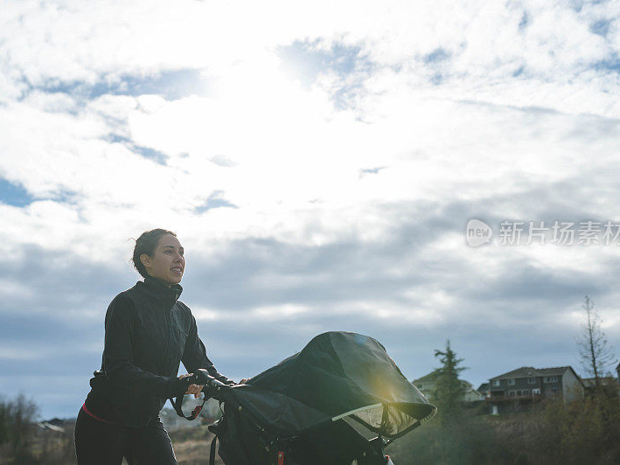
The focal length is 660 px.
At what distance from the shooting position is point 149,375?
3684mm

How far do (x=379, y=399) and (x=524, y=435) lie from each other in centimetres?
3920

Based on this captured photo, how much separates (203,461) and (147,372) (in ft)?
149

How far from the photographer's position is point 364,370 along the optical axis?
3377 mm

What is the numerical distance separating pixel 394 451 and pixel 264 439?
38043mm

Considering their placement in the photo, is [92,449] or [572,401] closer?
[92,449]

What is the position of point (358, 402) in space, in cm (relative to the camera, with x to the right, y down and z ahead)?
(23, 83, 321)

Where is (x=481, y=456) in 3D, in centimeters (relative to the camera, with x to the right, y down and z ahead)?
(1029, 1348, 3946)

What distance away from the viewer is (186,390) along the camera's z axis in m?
3.64

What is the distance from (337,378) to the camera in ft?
10.9

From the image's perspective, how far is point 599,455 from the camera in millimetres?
35707

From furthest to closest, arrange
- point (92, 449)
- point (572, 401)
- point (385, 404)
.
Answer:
1. point (572, 401)
2. point (92, 449)
3. point (385, 404)

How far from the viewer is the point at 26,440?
6908 centimetres

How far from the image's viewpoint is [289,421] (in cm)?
332

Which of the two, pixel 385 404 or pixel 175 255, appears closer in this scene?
pixel 385 404

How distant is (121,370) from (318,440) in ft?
3.91

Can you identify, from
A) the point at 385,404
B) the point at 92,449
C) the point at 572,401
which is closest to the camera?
the point at 385,404

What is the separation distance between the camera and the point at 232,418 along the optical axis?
11.8 feet

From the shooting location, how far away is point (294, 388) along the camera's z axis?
3.42 meters

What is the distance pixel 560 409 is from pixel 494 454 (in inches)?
185

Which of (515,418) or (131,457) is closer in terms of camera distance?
(131,457)

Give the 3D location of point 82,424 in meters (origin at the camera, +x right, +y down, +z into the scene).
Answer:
(-1.37, 1.15, 3.95)

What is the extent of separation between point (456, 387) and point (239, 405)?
4187cm
